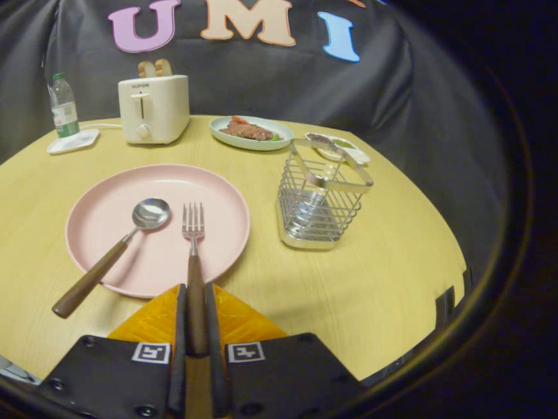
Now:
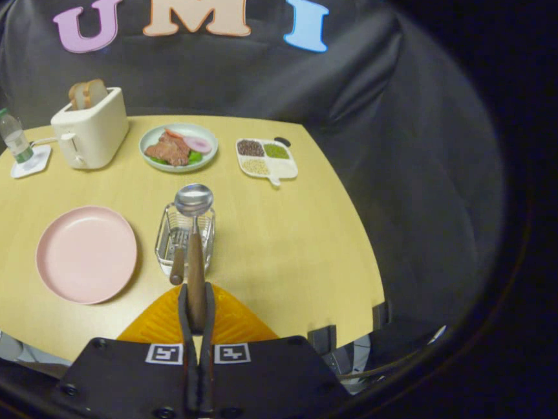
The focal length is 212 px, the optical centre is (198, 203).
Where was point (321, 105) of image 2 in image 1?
[364, 112]
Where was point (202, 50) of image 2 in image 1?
[253, 57]
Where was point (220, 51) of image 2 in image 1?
[271, 59]
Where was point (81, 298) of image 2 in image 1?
[139, 287]
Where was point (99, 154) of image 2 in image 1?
[168, 126]
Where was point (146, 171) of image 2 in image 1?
[221, 150]
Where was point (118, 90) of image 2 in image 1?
[185, 76]
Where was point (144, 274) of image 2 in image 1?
[251, 249]
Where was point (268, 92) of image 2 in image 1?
[318, 98]
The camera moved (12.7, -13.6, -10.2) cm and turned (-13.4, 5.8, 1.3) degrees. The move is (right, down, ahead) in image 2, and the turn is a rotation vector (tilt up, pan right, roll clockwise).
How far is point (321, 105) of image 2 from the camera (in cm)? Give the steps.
Match in image 1: (364, 112)
Lens distortion: too large to triangulate
Depth by eye ≈ 61.0 cm
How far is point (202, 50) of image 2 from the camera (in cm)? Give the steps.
Match in image 1: (253, 57)
Lens distortion: too large to triangulate
Depth by eye ≈ 50.8 cm
